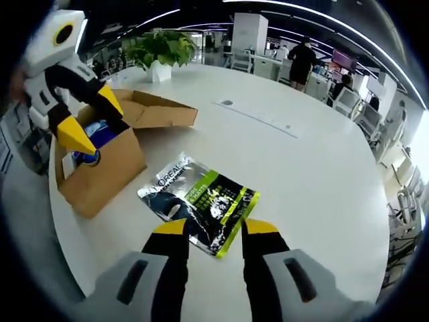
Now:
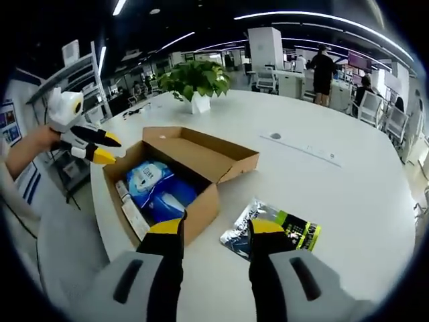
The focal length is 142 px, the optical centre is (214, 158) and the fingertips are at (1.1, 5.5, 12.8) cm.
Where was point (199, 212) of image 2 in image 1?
[116, 160]
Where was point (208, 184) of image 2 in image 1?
[125, 129]
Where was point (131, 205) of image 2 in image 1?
[68, 157]
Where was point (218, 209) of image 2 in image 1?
[141, 162]
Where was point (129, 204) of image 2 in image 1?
[68, 156]
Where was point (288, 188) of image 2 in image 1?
[226, 149]
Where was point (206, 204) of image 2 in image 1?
[123, 150]
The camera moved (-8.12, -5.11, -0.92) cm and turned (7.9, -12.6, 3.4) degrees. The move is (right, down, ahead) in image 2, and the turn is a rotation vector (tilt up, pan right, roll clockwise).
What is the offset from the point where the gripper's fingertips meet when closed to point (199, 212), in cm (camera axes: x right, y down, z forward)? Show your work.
Same point in image 1: (116, 160)
Lens distortion: too large to triangulate
Depth by eye ≈ 20.6 cm
Right of the camera ≈ -2.4 cm
Down from the camera ≈ 8.4 cm
From the fingertips = (right, down, depth) - fingertips = (-2.4, 8.4, 20.6) - (1.1, 5.5, 12.8) = (-3.5, 2.9, 7.8) cm
Between the fingers? no
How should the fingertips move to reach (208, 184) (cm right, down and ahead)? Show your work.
Same point in image 1: (125, 129)
Lens distortion: too large to triangulate
Depth by eye ≈ 22.7 cm
Right of the camera = (x - centre x) · depth / focal length = (208 - 214) · 22.7 / 142 = -1.0 cm
Down from the camera = (y - centre y) · depth / focal length = (184 - 158) · 22.7 / 142 = 4.2 cm
From the fingertips = (right, down, depth) - fingertips = (-1.0, 4.2, 22.7) - (1.1, 5.5, 12.8) = (-2.1, -1.3, 9.9) cm
Between the fingers? no
